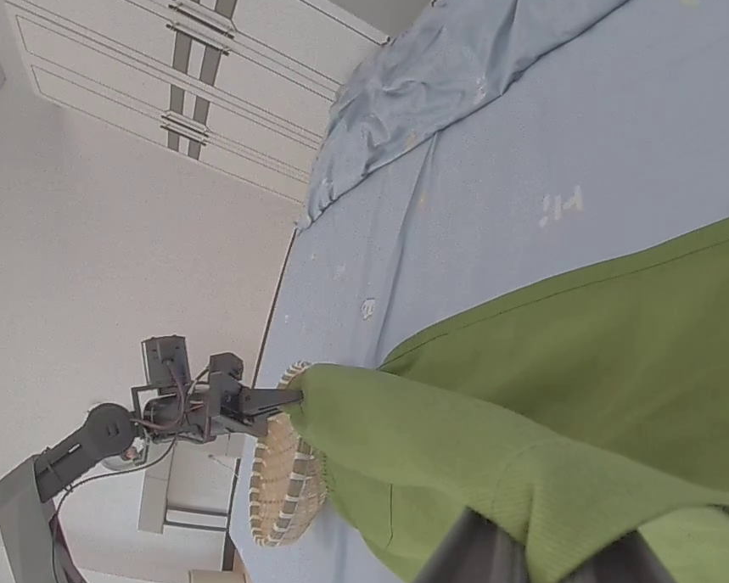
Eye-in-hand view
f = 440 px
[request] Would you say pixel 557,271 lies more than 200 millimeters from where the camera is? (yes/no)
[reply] Yes
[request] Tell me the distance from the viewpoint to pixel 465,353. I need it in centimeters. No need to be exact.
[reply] Pixel 465,353 sits about 40 centimeters away.
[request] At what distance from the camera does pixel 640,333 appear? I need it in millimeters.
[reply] It's roughly 237 millimeters from the lens.
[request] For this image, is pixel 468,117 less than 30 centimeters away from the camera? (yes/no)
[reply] No
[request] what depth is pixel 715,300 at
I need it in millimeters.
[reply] Roughly 192 millimeters from the viewpoint.
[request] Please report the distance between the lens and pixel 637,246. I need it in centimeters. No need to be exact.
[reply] It's roughly 26 centimeters from the lens.
